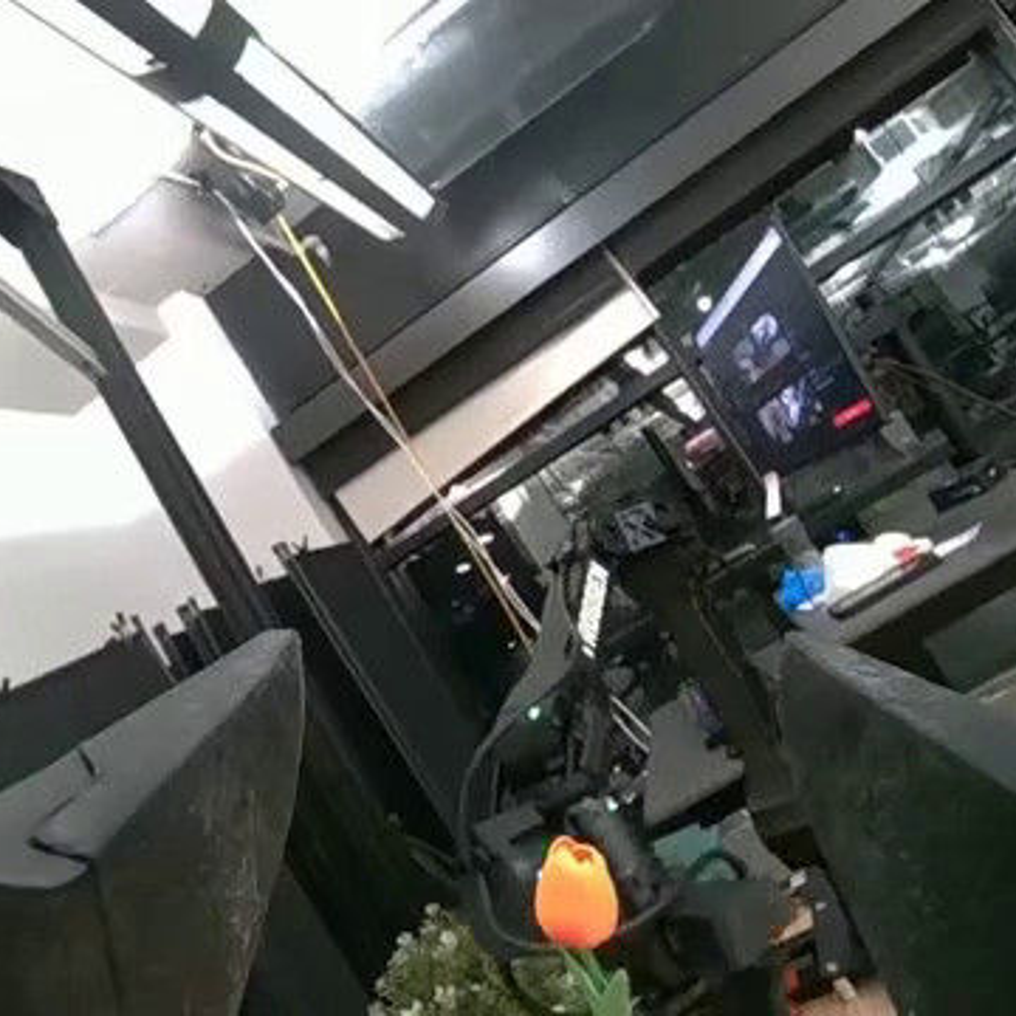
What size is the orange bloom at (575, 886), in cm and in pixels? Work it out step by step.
Actual size ≈ 5.4 cm
Edges: (575, 842), (575, 946)
Apparent size = 946 − 842 = 104 px
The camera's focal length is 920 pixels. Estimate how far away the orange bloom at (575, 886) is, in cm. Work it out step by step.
Distance = focal length × actual size / apparent size = 920 × 5.4 / 104 = 47.8 cm
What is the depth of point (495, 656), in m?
3.710
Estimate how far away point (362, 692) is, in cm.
289.3
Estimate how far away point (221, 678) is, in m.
0.090
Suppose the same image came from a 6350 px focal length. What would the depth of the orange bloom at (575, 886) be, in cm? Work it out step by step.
Distance = focal length × actual size / apparent size = 6350 × 5.4 / 104 = 329.7 cm
